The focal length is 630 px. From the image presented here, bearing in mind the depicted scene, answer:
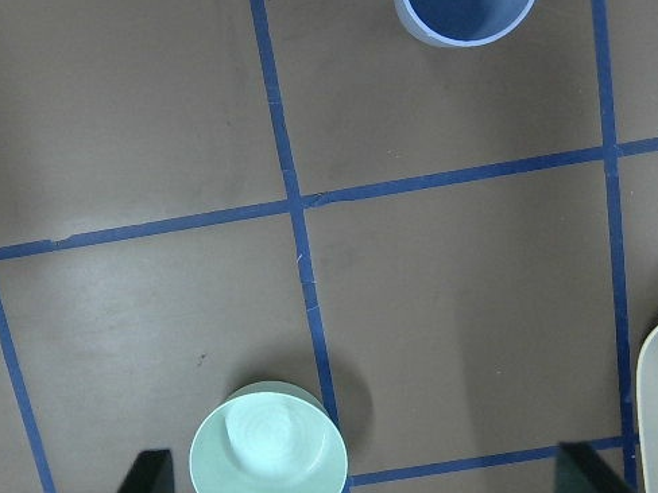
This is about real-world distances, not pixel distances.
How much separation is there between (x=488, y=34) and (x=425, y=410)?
0.972 feet

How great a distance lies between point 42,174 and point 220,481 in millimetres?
275

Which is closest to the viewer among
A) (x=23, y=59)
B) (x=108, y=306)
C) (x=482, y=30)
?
(x=482, y=30)

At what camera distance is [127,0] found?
438mm

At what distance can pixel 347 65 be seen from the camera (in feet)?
1.48

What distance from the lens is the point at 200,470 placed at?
1.582ft

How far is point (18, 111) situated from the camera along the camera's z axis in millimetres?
455

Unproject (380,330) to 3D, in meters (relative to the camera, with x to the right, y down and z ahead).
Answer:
(0.041, 0.066, 0.497)

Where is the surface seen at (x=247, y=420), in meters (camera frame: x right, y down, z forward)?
(-0.066, 0.142, 0.511)

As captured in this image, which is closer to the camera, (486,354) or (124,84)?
(124,84)

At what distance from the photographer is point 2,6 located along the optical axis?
437mm

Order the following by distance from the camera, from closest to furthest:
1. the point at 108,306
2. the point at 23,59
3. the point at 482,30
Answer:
1. the point at 482,30
2. the point at 23,59
3. the point at 108,306

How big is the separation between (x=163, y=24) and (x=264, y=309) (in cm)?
22.4

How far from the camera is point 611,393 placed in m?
0.51

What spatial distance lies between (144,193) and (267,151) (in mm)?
98

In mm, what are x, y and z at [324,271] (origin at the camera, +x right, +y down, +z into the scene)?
(-4, 19, 486)

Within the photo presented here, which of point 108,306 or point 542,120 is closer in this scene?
point 542,120

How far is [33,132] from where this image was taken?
0.46m

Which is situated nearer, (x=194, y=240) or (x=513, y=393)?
(x=194, y=240)

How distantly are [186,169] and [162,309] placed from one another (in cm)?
11.3

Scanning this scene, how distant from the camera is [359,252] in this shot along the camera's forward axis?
0.48 metres

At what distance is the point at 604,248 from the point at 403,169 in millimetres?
166

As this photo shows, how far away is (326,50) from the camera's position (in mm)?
447
